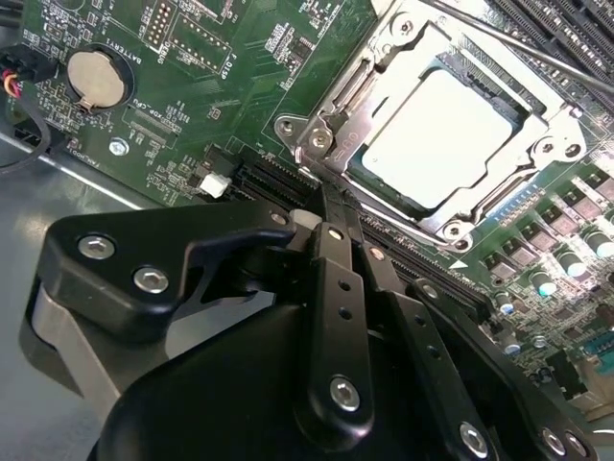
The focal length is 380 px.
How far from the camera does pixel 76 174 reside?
0.511 ft

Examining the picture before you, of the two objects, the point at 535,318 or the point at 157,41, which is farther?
the point at 535,318

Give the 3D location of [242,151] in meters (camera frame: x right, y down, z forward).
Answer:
(-0.025, -0.031, 0.151)

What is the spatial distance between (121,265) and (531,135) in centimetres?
13.7

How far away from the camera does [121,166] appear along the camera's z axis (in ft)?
0.523

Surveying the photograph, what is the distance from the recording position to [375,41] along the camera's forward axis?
122 mm

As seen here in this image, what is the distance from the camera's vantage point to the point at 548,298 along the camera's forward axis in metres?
0.186

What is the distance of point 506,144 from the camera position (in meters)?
0.136

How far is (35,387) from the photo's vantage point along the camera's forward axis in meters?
0.243

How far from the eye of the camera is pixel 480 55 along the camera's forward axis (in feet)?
0.410

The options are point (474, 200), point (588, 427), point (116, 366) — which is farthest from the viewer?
point (588, 427)

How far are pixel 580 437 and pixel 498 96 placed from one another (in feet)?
0.342

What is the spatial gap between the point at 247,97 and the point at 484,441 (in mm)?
125

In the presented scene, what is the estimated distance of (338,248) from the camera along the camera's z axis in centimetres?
11.2

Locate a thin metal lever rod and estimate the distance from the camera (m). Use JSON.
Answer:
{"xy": [518, 44], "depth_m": 0.123}

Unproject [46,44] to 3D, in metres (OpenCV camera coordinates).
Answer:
(-0.092, -0.065, 0.134)

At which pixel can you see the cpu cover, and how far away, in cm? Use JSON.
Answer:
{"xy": [407, 48], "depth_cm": 12.2}

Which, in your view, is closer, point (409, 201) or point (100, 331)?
point (100, 331)

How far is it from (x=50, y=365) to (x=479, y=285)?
0.175 m
